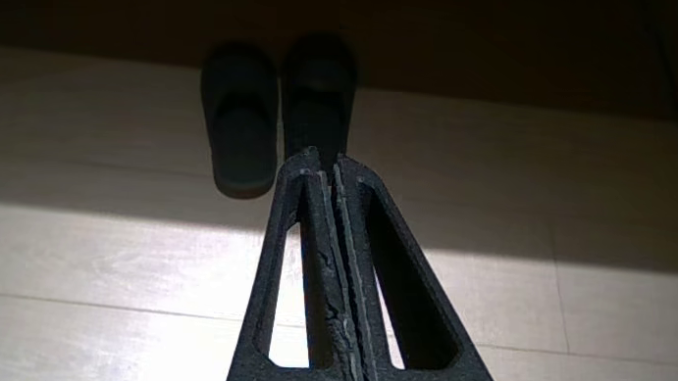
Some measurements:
Report the depth value at the slippers @ (244, 122). Give it in metres.
Answer: The image puts the slippers @ (244, 122) at a depth of 0.856 meters.
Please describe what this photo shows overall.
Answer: The camera looks down past a dark, two-fingered gripper at a pale floor with thin seams. A pair of dark, open-backed shoes sits side by side near the top. Bright light falls on the lower part of the floor, while the upper part is in shadow.
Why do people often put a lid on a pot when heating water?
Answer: A lid traps heat, so the water boils sooner.
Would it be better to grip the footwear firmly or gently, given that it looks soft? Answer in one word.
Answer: Gently
In this picture, how far from the camera is the point at (177, 77)? Give it in metres.
Answer: The distance between the lens and the point at (177, 77) is 0.910 meters.
